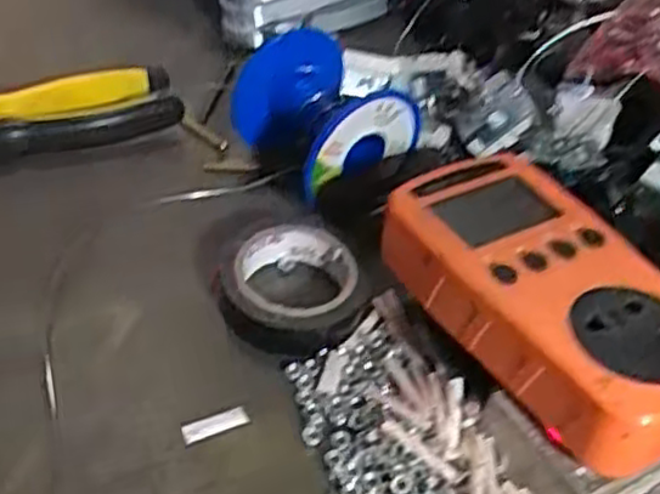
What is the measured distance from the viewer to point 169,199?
398mm

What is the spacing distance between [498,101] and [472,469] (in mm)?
203

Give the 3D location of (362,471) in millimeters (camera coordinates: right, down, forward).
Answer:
(12, 80, 299)

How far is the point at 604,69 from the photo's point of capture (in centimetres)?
44.1

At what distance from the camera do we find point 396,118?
1.232ft

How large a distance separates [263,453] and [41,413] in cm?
8.6

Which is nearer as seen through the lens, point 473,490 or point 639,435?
point 639,435

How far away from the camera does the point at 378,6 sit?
1.719ft

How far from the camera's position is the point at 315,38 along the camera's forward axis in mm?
401

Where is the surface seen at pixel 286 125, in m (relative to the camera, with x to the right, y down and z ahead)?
(-0.022, -0.060, 0.412)

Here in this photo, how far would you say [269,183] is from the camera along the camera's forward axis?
16.04 inches

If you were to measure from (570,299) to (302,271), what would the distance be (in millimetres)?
133

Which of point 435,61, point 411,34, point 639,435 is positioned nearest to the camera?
point 639,435

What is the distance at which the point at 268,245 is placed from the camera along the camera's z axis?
364 millimetres

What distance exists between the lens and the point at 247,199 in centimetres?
40.2

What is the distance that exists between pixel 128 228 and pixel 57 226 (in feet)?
0.130

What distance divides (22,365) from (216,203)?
122 mm

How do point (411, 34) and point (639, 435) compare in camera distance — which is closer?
point (639, 435)

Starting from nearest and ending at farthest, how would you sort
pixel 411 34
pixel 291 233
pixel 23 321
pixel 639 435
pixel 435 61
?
pixel 639 435 < pixel 23 321 < pixel 291 233 < pixel 435 61 < pixel 411 34

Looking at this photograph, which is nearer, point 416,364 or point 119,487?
point 119,487

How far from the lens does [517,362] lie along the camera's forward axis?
0.279 meters

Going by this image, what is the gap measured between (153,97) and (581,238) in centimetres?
23.1

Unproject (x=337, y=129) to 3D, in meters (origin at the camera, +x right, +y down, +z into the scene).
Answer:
(0.003, -0.050, 0.356)
